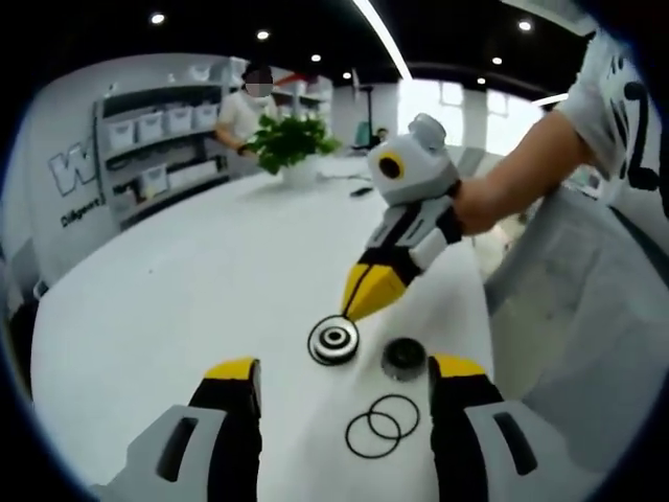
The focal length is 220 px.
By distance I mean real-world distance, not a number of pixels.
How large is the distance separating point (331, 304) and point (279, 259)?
143mm

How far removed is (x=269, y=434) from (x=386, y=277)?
16.1 cm

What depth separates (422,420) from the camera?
138 millimetres

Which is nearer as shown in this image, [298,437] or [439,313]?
[298,437]

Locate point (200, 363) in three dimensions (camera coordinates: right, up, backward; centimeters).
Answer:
(-15.2, -11.6, -18.6)

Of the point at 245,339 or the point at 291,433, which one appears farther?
the point at 245,339

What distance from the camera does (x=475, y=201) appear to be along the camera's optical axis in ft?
0.630

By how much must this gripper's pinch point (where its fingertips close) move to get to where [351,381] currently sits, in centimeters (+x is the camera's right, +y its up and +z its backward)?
(0.7, -5.5, -6.5)

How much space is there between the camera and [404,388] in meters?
0.169

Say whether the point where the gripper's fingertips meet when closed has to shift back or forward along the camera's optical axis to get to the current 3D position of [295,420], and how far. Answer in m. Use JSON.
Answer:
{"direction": "forward", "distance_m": 0.029}

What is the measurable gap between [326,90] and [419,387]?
4794 millimetres

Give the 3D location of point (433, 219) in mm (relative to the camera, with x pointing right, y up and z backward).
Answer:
(75, 31, -168)

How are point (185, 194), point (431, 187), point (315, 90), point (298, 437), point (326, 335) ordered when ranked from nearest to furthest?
point (298, 437), point (431, 187), point (326, 335), point (185, 194), point (315, 90)

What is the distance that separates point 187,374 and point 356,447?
182 millimetres

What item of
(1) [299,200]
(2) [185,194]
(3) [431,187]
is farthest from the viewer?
(2) [185,194]

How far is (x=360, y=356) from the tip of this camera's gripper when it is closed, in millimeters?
99

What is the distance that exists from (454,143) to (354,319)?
16.138 feet

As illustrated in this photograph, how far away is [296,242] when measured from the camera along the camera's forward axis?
42.0 cm

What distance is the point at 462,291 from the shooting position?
277 mm

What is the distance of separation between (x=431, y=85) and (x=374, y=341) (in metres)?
5.204

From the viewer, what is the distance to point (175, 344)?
20.2 centimetres

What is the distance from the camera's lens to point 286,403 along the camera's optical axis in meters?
0.160

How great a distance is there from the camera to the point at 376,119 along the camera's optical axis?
158.99 inches

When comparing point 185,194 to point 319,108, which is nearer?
point 185,194

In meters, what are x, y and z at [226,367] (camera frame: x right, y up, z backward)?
(-0.055, -0.053, -0.087)

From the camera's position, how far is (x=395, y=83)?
3582mm

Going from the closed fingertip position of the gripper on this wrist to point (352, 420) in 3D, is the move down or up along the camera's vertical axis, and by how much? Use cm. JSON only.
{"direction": "down", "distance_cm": 7.5}
